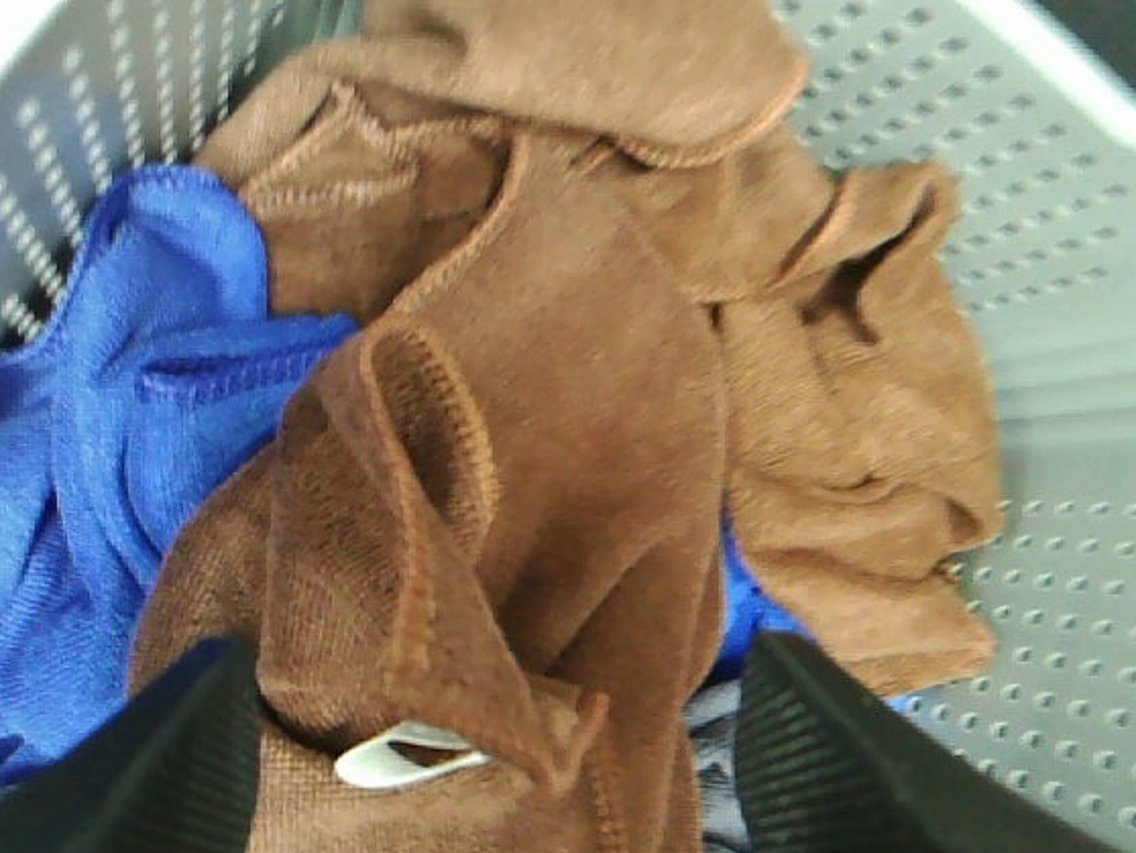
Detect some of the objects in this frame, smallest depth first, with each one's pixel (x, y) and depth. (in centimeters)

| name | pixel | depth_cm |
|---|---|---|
| brown cloth | [862, 446] | 25.1 |
| blue cloth | [748, 609] | 27.1 |

